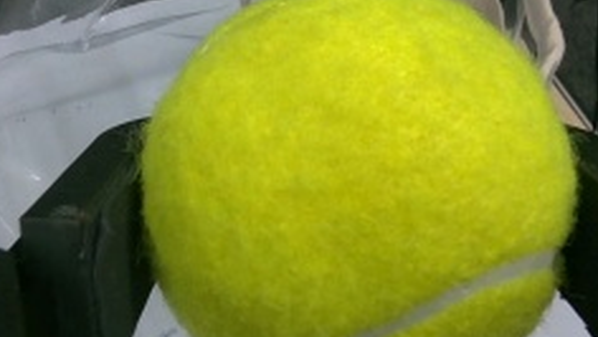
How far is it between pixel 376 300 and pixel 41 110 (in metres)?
0.339

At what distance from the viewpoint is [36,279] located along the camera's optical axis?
0.070 meters

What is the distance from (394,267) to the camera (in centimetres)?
6.8

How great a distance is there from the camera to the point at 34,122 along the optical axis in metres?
0.349

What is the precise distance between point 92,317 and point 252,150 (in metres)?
0.030

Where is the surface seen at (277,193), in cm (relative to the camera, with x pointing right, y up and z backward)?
(-0.3, -0.3, -7.0)

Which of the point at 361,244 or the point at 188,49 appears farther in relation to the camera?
the point at 188,49

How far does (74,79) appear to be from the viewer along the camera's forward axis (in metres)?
0.363

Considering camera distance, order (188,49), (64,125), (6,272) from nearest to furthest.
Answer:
(6,272), (64,125), (188,49)

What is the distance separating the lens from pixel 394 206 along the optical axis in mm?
68

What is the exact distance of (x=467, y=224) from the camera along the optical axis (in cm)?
6.9

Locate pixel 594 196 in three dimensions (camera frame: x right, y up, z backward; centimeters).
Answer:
(4.4, -0.4, -8.3)

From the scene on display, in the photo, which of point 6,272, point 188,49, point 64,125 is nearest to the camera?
point 6,272

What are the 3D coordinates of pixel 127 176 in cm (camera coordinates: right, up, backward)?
(-2.5, -0.1, -8.2)

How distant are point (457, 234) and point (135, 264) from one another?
4.7 centimetres

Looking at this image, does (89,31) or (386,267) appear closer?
(386,267)

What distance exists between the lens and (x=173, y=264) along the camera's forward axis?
79 millimetres

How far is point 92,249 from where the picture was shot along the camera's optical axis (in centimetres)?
7.0

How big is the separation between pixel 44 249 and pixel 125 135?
29 millimetres

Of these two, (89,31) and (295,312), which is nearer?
(295,312)

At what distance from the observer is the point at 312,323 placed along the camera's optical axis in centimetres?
7.0

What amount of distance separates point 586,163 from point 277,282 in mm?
52
